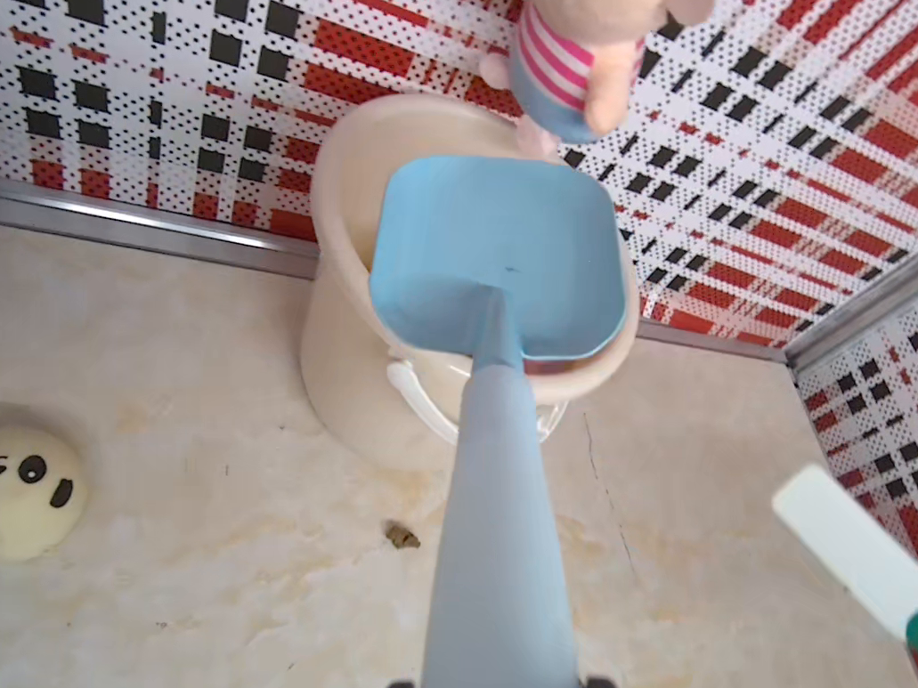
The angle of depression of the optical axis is 48 degrees.
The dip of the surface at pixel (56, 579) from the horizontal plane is 0 degrees.
